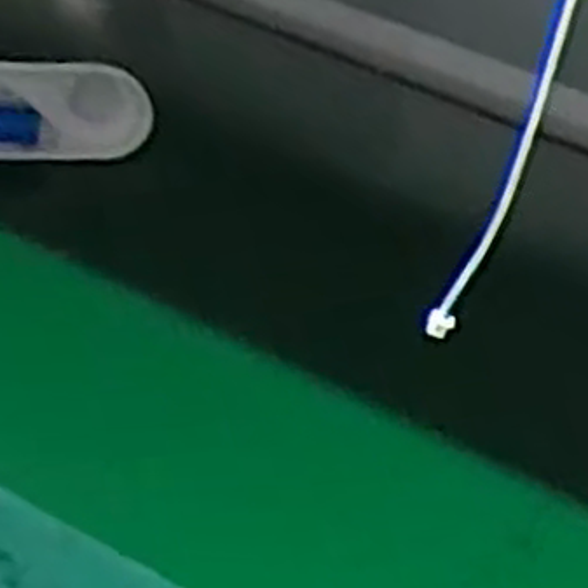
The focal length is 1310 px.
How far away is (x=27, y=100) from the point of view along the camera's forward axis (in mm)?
699

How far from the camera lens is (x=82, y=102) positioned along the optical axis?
69.8 centimetres

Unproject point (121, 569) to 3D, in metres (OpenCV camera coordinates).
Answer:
(-0.064, 0.102, 0.479)

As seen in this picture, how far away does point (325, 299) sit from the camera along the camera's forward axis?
115.5 centimetres

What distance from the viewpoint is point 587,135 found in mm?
765

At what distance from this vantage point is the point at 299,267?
114.8 centimetres

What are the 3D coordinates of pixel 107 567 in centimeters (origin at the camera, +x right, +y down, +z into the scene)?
(-6.9, 10.1, 47.9)

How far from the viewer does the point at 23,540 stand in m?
0.49

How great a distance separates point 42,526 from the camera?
19.46 inches

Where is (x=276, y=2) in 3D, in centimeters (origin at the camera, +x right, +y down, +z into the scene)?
(-1.1, -18.7, 85.1)

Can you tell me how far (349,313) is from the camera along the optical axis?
1.15 metres

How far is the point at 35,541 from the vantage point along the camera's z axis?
1.597ft
